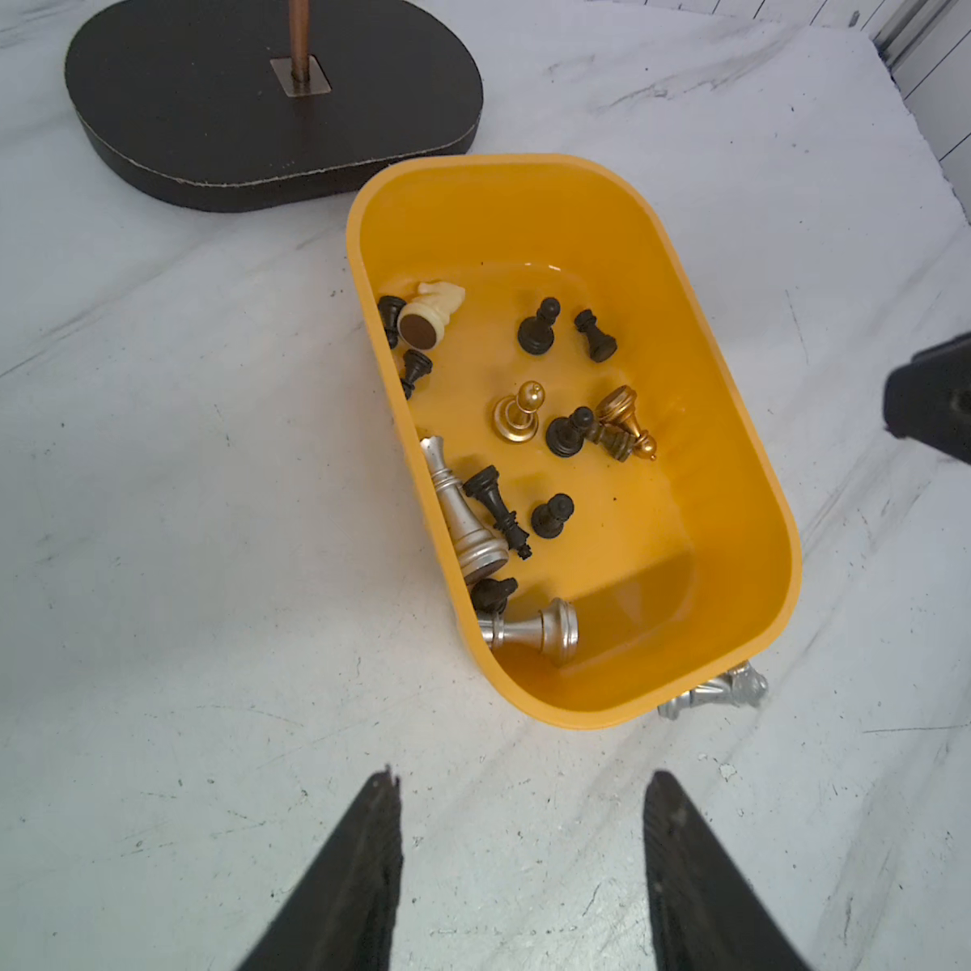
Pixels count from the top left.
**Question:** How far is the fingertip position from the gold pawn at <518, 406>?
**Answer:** 0.198m

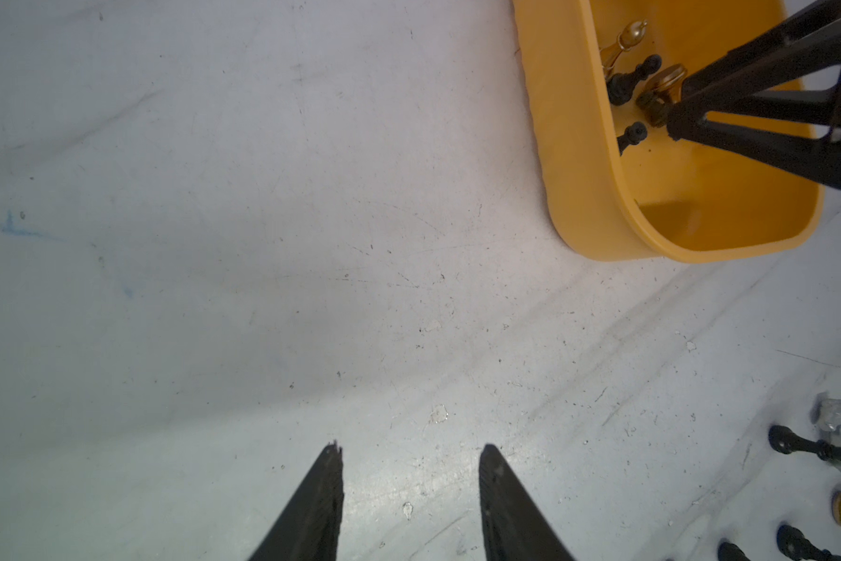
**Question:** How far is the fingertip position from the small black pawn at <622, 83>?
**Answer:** 0.269m

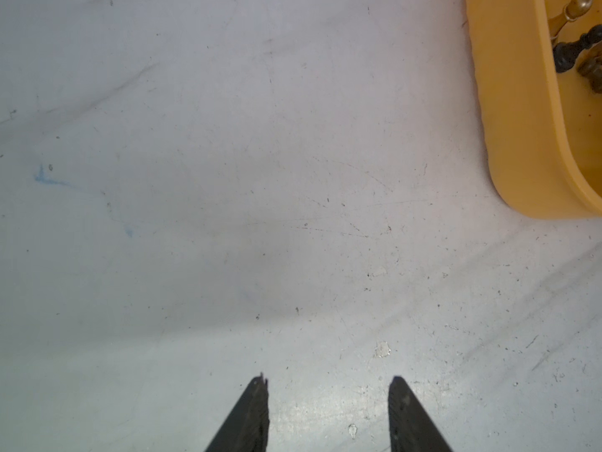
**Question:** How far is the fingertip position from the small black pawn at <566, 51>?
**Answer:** 0.280m

